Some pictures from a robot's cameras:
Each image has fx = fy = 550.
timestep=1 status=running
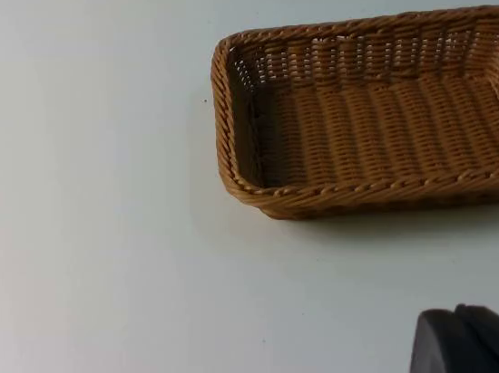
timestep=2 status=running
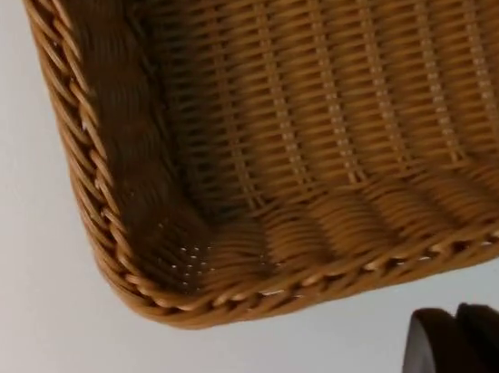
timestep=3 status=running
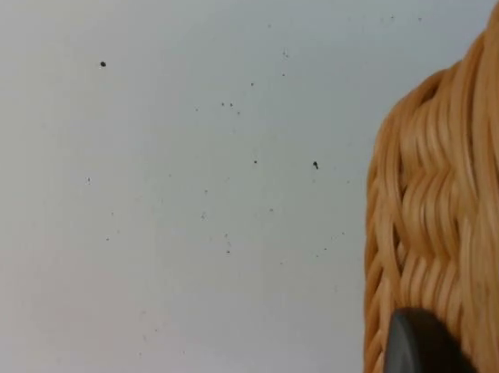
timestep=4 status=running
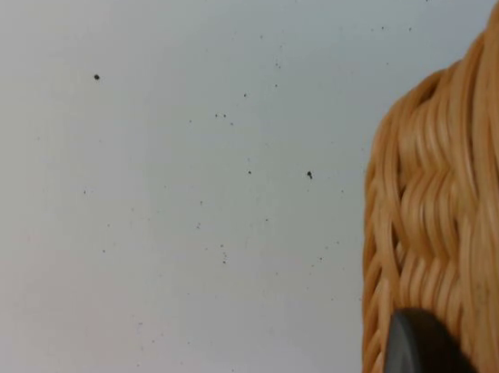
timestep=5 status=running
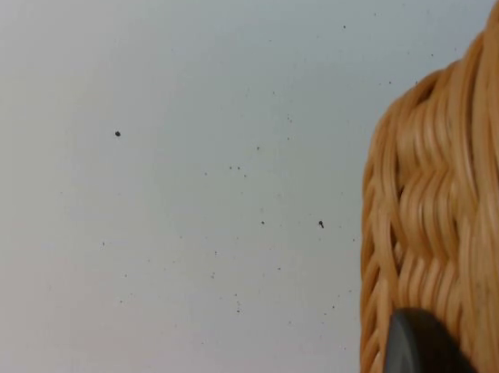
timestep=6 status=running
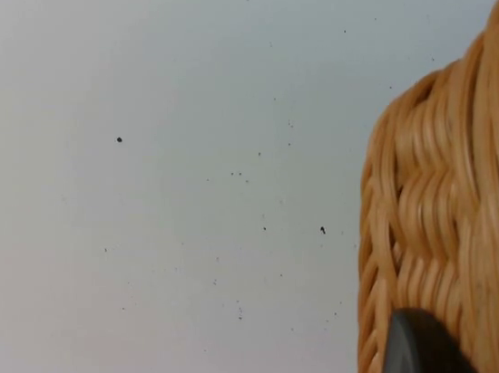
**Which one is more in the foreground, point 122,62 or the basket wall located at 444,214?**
The basket wall located at 444,214.

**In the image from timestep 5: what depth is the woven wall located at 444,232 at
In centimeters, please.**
About 11.0 cm.

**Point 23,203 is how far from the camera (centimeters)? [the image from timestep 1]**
About 48.0 cm.

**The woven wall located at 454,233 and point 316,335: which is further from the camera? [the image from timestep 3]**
Point 316,335.

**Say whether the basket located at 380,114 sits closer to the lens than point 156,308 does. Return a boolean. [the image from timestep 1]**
False

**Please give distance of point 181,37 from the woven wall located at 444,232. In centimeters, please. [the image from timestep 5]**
About 20.9 cm.

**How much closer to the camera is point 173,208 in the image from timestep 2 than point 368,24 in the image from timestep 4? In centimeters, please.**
6.0 cm.

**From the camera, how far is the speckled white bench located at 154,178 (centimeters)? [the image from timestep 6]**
About 26.6 cm.

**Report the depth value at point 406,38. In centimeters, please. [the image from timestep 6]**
About 35.1 cm.

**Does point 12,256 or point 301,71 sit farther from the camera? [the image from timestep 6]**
Point 301,71.

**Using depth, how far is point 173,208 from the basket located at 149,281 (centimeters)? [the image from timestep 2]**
About 5.5 cm.

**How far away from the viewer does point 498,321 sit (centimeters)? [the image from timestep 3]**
About 9.3 cm.

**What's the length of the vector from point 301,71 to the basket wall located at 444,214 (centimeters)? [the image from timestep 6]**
About 21.7 cm.

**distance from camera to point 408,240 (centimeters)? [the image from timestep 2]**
About 21.0 cm.

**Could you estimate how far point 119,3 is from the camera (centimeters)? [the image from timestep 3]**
About 25.6 cm.

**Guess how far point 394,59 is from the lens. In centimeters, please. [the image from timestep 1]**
About 54.0 cm.

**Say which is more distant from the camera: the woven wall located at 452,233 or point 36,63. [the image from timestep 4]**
Point 36,63.

